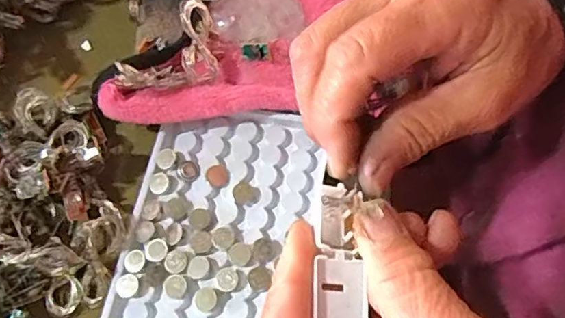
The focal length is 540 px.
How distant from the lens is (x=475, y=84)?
21.2 centimetres

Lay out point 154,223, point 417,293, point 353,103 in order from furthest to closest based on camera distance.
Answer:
1. point 154,223
2. point 353,103
3. point 417,293

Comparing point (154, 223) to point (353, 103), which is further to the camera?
point (154, 223)

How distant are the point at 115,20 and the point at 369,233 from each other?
224 millimetres

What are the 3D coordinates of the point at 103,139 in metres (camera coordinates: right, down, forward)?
(-0.100, -0.011, 0.296)

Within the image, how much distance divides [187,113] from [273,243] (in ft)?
0.266

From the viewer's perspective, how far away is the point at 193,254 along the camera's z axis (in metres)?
0.270

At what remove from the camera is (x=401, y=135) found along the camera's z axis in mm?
210

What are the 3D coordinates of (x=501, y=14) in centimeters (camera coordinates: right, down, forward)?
(8.0, -5.3, 19.9)

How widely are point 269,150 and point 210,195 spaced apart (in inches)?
1.57

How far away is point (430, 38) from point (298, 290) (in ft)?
0.329

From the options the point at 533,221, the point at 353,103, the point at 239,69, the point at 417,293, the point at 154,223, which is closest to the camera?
the point at 417,293

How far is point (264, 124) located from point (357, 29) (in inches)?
4.42

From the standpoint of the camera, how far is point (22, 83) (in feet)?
1.041

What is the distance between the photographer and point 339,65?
19.4 cm

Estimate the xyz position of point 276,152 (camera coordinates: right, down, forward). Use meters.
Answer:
(-0.004, -0.003, 0.289)

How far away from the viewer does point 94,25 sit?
33.0 cm

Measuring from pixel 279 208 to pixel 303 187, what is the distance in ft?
0.054

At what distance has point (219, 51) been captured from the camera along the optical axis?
1.019 ft

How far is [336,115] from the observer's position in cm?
19.6

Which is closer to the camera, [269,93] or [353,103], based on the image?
[353,103]

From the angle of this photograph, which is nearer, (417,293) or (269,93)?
(417,293)

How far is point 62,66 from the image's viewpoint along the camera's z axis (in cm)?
32.1
